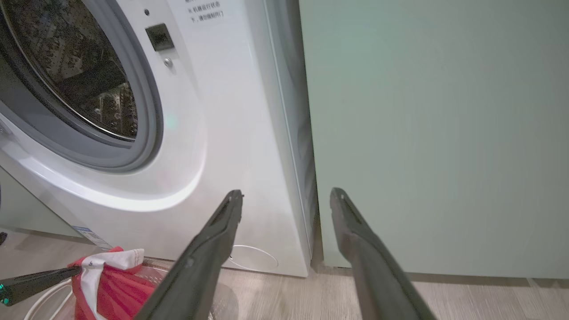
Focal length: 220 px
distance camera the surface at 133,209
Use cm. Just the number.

41.0

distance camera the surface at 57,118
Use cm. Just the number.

38.4

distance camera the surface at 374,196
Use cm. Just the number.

27.5

